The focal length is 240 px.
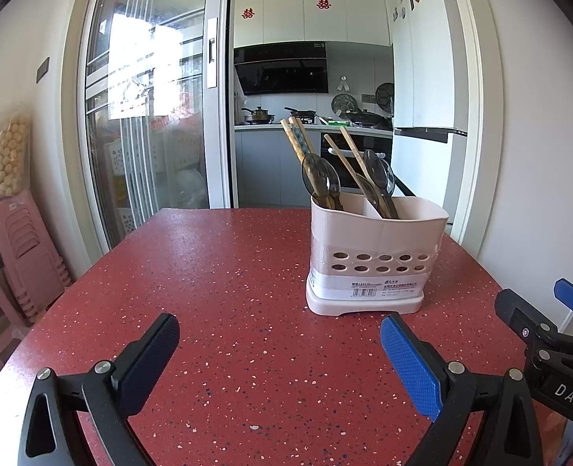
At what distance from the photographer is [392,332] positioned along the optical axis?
3.76 inches

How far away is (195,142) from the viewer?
656 millimetres

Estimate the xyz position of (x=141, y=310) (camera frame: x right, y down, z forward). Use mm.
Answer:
(-194, 102, 274)

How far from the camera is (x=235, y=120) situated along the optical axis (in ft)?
7.846

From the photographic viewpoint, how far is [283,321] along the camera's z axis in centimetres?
27.0

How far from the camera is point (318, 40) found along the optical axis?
160.0cm

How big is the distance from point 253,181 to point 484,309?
205.9 centimetres

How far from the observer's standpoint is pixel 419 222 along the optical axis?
0.219 m

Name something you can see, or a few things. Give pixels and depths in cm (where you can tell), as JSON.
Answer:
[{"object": "red speckled table", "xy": [218, 291], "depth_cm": 32.2}, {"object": "glass sliding door", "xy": [146, 113]}, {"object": "white utensil holder", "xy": [375, 251], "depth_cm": 23.8}]

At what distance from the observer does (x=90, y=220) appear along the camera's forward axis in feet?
2.761

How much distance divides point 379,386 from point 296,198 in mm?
2000

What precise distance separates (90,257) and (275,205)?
5.248ft

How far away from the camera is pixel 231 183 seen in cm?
66.6

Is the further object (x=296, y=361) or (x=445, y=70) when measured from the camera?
(x=445, y=70)

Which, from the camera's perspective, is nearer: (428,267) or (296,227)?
(428,267)

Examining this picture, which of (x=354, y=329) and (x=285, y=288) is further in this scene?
(x=285, y=288)

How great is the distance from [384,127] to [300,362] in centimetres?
207.4

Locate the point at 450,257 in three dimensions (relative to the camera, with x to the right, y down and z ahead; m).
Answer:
(0.323, 0.044, 0.399)
